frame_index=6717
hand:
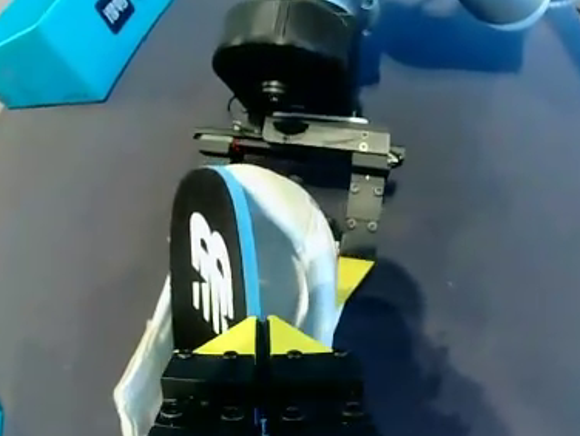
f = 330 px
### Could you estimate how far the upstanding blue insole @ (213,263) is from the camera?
11.9 cm

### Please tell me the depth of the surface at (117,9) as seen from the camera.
30.8 cm

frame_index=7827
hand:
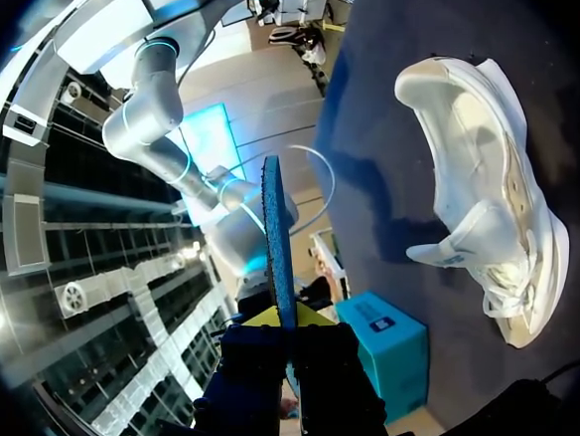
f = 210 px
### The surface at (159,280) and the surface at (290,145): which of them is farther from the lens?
the surface at (159,280)

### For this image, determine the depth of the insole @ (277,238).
8.6 cm

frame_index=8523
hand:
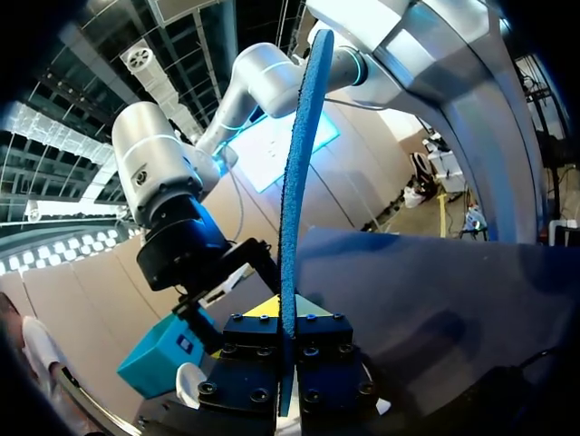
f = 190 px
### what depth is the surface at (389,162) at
238.0 cm

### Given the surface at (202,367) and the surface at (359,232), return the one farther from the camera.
the surface at (359,232)

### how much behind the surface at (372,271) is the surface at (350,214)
189.4 cm

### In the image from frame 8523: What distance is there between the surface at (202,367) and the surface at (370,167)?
258.0 cm

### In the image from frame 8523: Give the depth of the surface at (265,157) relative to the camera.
188.0 cm

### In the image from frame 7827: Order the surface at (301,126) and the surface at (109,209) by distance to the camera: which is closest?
the surface at (301,126)

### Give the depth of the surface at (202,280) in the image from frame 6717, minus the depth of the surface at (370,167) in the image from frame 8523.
-216.3 cm

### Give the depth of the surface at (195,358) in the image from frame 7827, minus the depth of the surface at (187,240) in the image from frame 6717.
431.3 cm

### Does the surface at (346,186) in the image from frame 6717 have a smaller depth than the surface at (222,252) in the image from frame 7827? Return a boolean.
true

